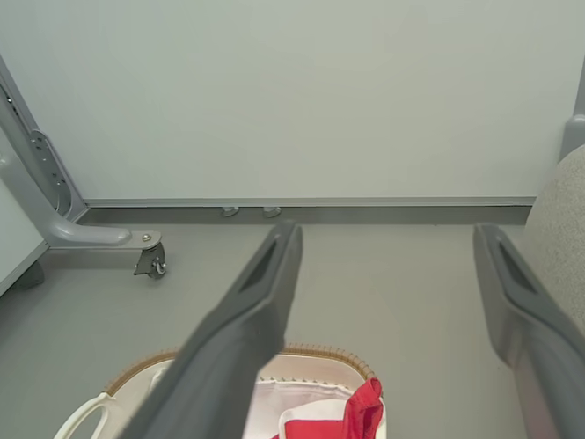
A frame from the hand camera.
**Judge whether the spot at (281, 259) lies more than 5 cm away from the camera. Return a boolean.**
True

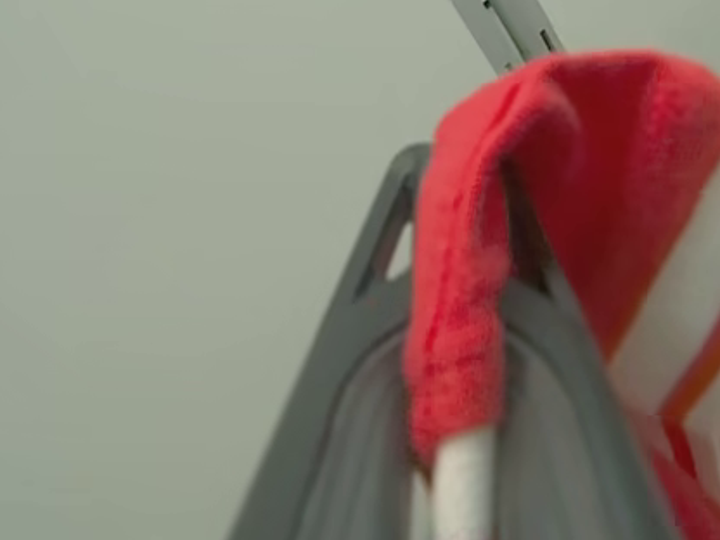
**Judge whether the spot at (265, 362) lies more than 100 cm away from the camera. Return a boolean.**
False

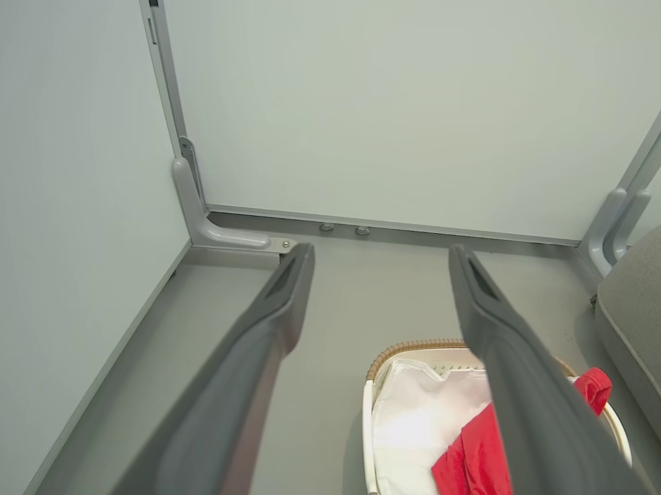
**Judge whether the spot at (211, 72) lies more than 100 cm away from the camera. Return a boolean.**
False

